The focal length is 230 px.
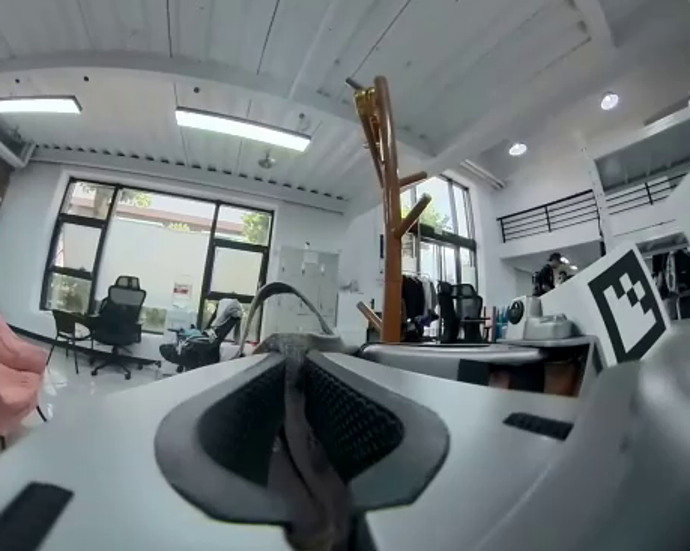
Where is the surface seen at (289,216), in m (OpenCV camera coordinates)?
(-0.911, -0.975, 3.608)

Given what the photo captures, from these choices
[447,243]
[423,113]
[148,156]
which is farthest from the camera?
[447,243]

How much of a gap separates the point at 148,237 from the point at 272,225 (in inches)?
81.39

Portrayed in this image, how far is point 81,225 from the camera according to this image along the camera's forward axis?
200.4cm

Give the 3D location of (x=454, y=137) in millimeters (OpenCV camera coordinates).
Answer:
(1236, -1405, 2118)

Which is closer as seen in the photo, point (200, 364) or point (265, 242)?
point (200, 364)

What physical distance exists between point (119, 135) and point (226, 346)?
332.0 centimetres

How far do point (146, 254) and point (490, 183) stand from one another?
929.4 cm

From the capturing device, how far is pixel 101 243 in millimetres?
2195

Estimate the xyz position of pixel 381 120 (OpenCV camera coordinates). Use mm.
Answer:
(97, -347, 453)

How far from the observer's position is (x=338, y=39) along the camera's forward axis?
1122 mm

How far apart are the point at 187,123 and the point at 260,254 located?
8.004 ft

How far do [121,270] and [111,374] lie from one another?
5.235ft

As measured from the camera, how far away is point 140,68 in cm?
83.7

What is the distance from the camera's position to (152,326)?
266.7 centimetres

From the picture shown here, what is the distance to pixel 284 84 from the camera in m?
1.471

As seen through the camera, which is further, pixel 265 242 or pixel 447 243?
pixel 447 243

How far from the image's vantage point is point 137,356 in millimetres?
2248

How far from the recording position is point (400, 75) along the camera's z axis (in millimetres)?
1475

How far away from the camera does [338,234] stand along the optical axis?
158.45 inches

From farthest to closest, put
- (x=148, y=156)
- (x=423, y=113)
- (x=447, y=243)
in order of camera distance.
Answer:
(x=447, y=243) > (x=148, y=156) > (x=423, y=113)

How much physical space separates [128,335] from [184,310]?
770mm

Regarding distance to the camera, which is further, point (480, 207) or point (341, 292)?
point (480, 207)
